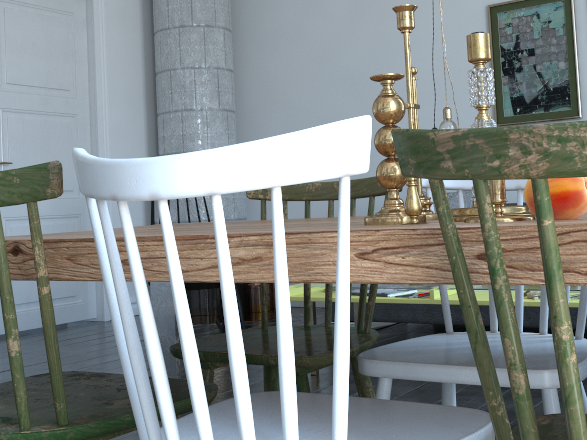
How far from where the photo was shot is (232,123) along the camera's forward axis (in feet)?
21.9

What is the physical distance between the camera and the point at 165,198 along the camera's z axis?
0.99 m

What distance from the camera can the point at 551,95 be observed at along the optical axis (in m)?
5.62

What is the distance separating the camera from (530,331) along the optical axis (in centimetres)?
500

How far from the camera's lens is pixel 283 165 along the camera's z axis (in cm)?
95

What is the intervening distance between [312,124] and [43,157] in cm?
198

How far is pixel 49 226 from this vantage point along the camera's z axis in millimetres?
6021

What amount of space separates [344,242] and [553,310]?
0.78 feet

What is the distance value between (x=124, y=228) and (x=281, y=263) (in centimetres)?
21

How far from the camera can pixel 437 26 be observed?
237 inches

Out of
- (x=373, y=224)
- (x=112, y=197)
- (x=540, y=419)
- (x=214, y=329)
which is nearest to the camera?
(x=112, y=197)

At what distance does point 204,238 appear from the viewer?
1.15 meters

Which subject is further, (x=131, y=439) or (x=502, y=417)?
(x=131, y=439)

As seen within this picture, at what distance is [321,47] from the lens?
6518 millimetres

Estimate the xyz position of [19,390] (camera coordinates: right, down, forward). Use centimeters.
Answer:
(-40, 25, 129)

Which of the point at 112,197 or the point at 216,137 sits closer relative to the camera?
the point at 112,197

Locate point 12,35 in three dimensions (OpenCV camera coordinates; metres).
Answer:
(-1.88, -1.23, 5.78)

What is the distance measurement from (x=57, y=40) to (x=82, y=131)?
26.4 inches

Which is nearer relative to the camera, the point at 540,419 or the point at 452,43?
the point at 540,419

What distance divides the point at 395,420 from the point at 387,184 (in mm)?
378

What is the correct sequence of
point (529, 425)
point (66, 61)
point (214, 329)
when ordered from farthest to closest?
point (66, 61) → point (214, 329) → point (529, 425)

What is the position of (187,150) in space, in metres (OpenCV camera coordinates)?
(-0.78, -0.52, 6.48)

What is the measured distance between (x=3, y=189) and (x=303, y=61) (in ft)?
18.1
